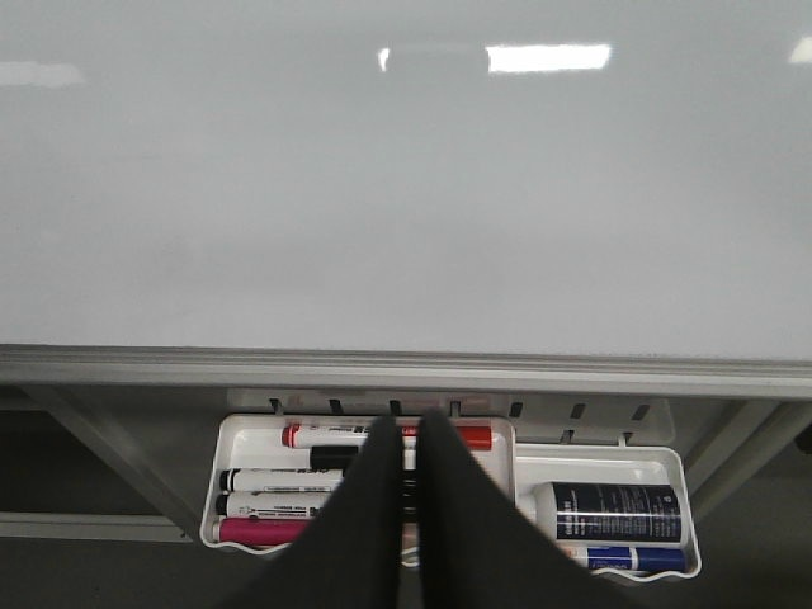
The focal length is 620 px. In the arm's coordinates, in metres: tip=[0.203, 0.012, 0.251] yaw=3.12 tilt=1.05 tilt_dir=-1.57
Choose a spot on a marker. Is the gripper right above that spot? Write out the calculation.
Marker: pixel (297, 437)
Spot straight below the gripper: (414, 460)
Error right in the picture ≈ -0.090 m
Error up in the picture ≈ 0.146 m
Picture right, in the arm's axes = (cos(yaw), sin(yaw)) = (cos(3.12), sin(3.12)) = (-1.000, 0.022)
Picture up, in the arm's axes = (-sin(yaw), cos(yaw)) = (-0.022, -1.000)
Move = error right × picture right + error up × picture up = -0.090 × (-1.000, 0.022) + 0.146 × (-0.022, -1.000) = (0.087, -0.148) m
Target = tip + move = (0.203, 0.012) + (0.087, -0.148) = (0.290, -0.136) m
Distance to move = √(0.087² + (-0.148)²) = 0.172 m
Lined up (within 0.02 m)? 0.172 ≥ 0.02, so no
